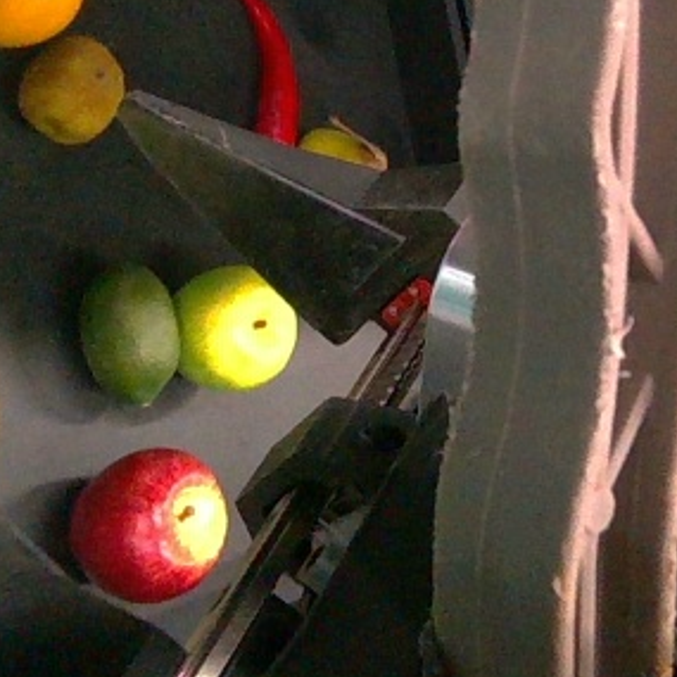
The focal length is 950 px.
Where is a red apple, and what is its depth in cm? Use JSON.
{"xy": [153, 521], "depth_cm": 48.7}
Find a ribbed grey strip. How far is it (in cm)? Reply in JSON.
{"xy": [559, 245], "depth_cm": 6.4}
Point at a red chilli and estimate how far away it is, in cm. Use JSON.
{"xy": [274, 65], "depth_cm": 74.9}
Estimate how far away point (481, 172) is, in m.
0.07
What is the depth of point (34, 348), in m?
0.51
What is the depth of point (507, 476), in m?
0.06
